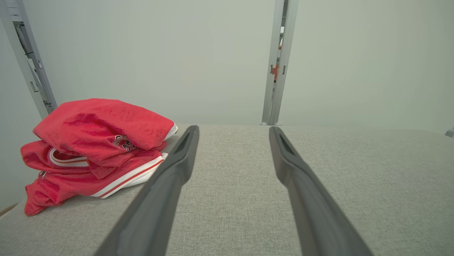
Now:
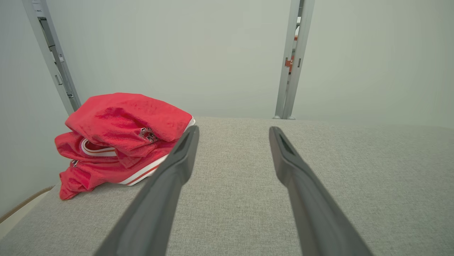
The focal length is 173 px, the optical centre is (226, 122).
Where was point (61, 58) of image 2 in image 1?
[39, 64]
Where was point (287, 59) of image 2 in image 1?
[272, 66]
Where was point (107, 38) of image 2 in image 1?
[88, 44]
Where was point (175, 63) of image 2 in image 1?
[159, 70]
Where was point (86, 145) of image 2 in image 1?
[55, 155]
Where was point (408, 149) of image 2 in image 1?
[390, 152]
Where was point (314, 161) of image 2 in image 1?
hidden
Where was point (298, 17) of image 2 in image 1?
[282, 27]
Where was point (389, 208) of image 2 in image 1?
[375, 213]
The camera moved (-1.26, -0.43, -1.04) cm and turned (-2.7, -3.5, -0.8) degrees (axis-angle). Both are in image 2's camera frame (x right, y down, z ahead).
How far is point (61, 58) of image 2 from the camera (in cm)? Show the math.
Match in image 1: (39, 64)
Lens distortion: too large to triangulate
Depth: about 73.2 cm
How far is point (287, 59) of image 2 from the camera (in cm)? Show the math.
Match in image 1: (272, 66)
Lens distortion: small
Corrected for the turn = (272, 66) rotated by (2.7, 3.5, 0.8) degrees = (285, 56)
Disparity in y = 56 - 59 = -3 px, too small to triangulate
Depth: about 68.9 cm
